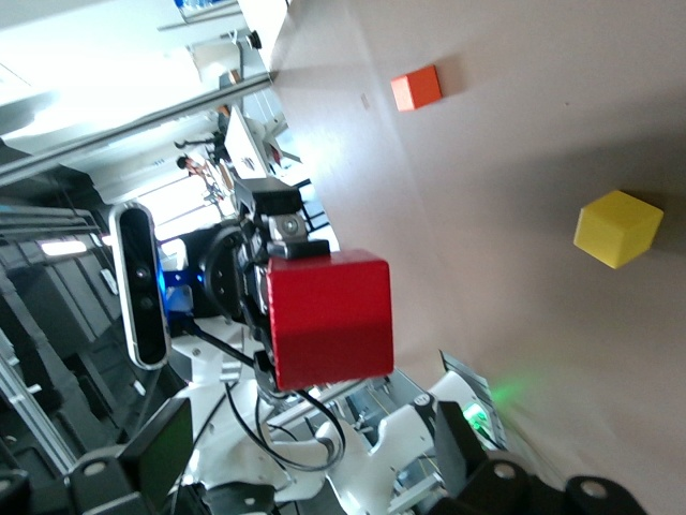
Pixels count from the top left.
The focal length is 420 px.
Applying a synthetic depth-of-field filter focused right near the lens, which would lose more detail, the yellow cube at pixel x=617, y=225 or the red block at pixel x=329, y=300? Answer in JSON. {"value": "the yellow cube"}
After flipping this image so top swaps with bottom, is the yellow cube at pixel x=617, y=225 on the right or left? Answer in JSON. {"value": "right"}
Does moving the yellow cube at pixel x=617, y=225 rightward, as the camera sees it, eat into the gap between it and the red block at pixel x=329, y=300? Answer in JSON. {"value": "no"}
